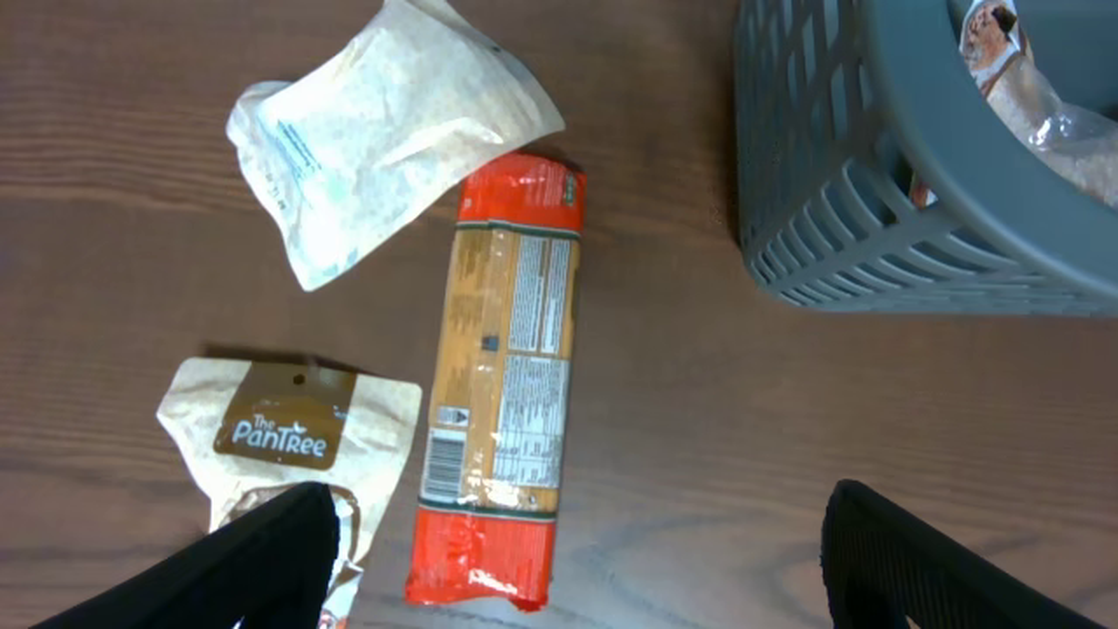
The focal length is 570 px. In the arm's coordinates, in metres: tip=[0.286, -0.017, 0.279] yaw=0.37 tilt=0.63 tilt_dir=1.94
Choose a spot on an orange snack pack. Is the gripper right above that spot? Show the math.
Orange snack pack: pixel (483, 547)
Where the gripper would land: (560, 439)
Error right in the image ≈ -0.045 m
Error up in the image ≈ -0.064 m
Image right, in the arm's axes = (cos(yaw), sin(yaw)) = (cos(0.37), sin(0.37)) = (0.932, 0.362)
Image up, in the arm's axes = (-sin(yaw), cos(yaw)) = (-0.362, 0.932)
Move = error right × image right + error up × image up = -0.045 × (0.932, 0.362) + (-0.064) × (-0.362, 0.932) = (-0.019, -0.076) m
New position = tip + move = (0.286, -0.017) + (-0.019, -0.076) = (0.267, -0.093) m
Distance to move = √((-0.019)² + (-0.076)²) = 0.078 m
Lined up (within 0.02 m)? 0.078 ≥ 0.02, so no
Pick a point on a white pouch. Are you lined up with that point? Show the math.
White pouch: pixel (358, 138)
Where the gripper would land: (560, 439)
Error right in the image ≈ -0.135 m
Error up in the image ≈ 0.193 m
Image right, in the arm's axes = (cos(yaw), sin(yaw)) = (cos(0.37), sin(0.37)) = (0.932, 0.362)
Image up, in the arm's axes = (-sin(yaw), cos(yaw)) = (-0.362, 0.932)
Move = error right × image right + error up × image up = -0.135 × (0.932, 0.362) + 0.193 × (-0.362, 0.932) = (-0.196, 0.131) m
New position = tip + move = (0.286, -0.017) + (-0.196, 0.131) = (0.090, 0.114) m
Distance to move = √((-0.196)² + 0.131²) = 0.236 m
Lined up (within 0.02 m)? 0.236 ≥ 0.02, so no
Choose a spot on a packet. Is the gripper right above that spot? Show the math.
Packet: pixel (276, 427)
Where the gripper would land: (560, 439)
Error right in the image ≈ -0.175 m
Error up in the image ≈ 0.006 m
Image right, in the arm's axes = (cos(yaw), sin(yaw)) = (cos(0.37), sin(0.37)) = (0.932, 0.362)
Image up, in the arm's axes = (-sin(yaw), cos(yaw)) = (-0.362, 0.932)
Move = error right × image right + error up × image up = -0.175 × (0.932, 0.362) + 0.006 × (-0.362, 0.932) = (-0.165, -0.058) m
New position = tip + move = (0.286, -0.017) + (-0.165, -0.058) = (0.121, -0.075) m
Distance to move = √((-0.165)² + (-0.058)²) = 0.175 m
Lined up (within 0.02 m)? 0.175 ≥ 0.02, so no
